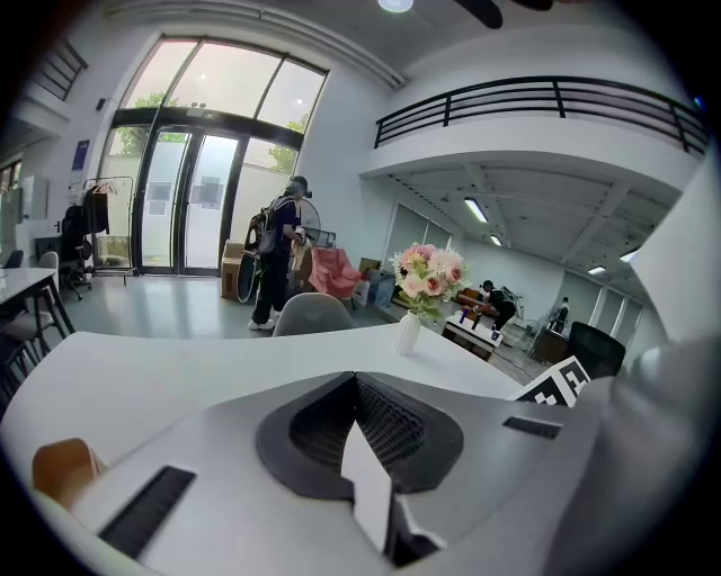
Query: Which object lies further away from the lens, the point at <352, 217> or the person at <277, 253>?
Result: The point at <352, 217>
